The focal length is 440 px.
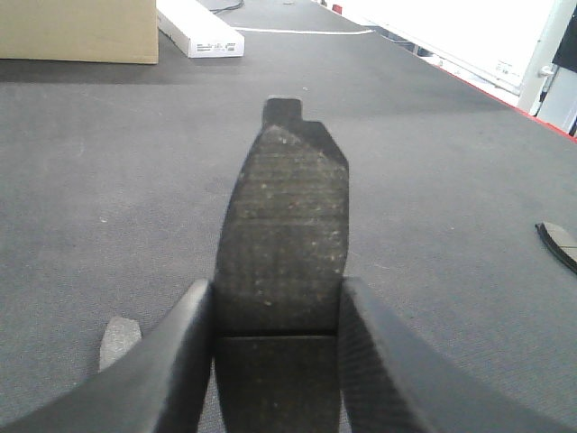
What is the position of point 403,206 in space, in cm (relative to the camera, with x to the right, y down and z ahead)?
(17.6, 1.2, 61.9)

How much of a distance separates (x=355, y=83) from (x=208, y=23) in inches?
16.06

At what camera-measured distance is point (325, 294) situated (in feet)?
0.380

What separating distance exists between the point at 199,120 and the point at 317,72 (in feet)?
1.406

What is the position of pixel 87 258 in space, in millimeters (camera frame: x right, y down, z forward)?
(-194, 62, 459)

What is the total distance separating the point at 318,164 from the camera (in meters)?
0.115

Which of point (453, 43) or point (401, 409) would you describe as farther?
point (453, 43)

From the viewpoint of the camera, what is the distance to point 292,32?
1.397 metres

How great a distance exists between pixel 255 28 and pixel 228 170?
0.874 meters

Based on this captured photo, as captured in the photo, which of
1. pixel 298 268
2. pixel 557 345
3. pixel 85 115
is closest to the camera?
pixel 298 268

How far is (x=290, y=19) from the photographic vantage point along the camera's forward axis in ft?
5.078

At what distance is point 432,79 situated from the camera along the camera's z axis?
114.4 centimetres

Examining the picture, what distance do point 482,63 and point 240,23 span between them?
2.351 ft

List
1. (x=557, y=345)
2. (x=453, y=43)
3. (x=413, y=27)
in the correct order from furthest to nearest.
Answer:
1. (x=413, y=27)
2. (x=453, y=43)
3. (x=557, y=345)

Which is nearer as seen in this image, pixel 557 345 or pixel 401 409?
pixel 401 409

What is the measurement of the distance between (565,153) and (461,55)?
0.485m

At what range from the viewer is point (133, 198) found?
1.825 ft

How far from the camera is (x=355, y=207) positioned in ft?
1.956

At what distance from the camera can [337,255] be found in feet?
0.384

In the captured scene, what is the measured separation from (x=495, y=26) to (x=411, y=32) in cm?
33.7

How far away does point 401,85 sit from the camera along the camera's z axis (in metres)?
1.082

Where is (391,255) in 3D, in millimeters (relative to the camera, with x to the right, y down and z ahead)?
(135, 69, 524)
